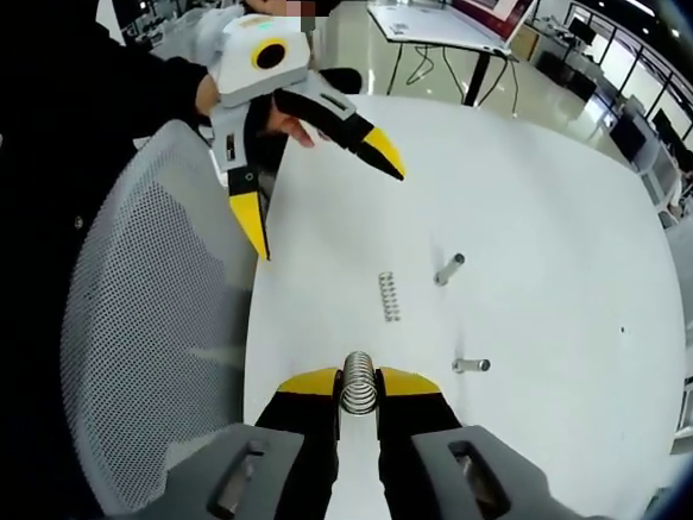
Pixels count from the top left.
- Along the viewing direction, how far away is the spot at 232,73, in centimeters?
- The spot at 232,73 is at a depth of 12.3 centimeters.
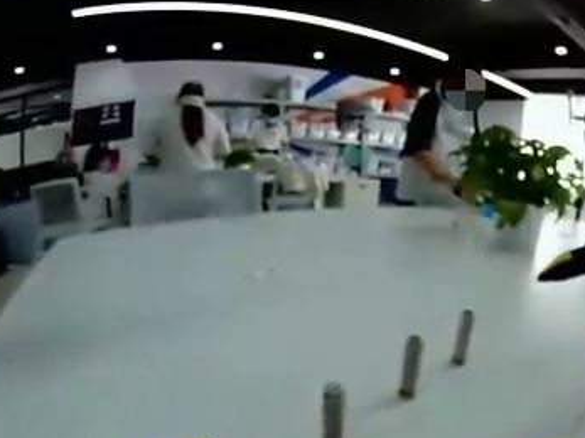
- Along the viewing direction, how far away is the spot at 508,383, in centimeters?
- The spot at 508,383 is at a depth of 27.2 centimeters.
